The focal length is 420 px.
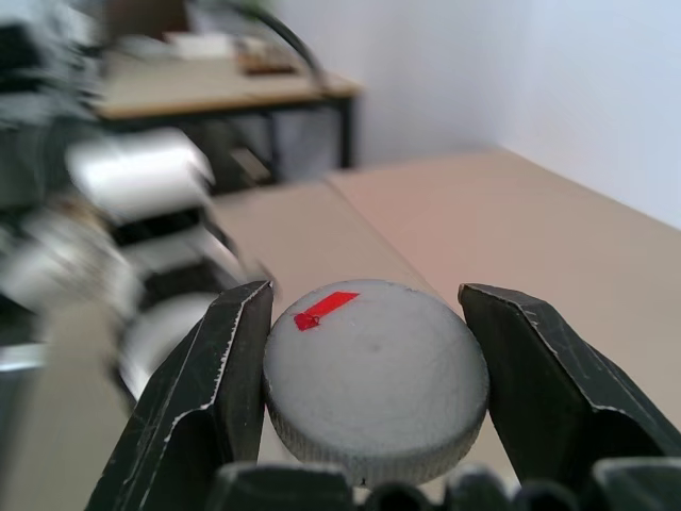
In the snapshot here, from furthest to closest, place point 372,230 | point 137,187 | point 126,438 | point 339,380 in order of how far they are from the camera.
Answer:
point 372,230 > point 137,187 > point 339,380 > point 126,438

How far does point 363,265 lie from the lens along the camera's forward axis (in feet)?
1.63

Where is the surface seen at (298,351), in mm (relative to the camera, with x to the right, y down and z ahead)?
(-8, 19, 85)

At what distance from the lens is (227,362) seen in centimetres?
6.5

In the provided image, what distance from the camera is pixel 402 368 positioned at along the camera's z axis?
0.265ft

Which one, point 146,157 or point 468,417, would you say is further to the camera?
point 146,157

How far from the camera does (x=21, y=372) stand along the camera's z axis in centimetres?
35.0

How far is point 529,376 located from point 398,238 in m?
0.48

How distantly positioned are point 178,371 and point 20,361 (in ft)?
1.28

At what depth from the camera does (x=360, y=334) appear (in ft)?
0.29

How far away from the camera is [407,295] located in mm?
98

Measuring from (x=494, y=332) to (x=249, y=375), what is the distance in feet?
0.16

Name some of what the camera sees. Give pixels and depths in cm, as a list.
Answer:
- lid [374, 378]: 7.9 cm

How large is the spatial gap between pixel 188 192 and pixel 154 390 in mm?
122

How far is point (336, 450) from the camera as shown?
69mm

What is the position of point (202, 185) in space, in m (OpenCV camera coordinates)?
(-0.056, -0.029, 0.175)

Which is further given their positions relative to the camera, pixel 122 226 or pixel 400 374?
pixel 122 226

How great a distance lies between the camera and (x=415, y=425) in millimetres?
72
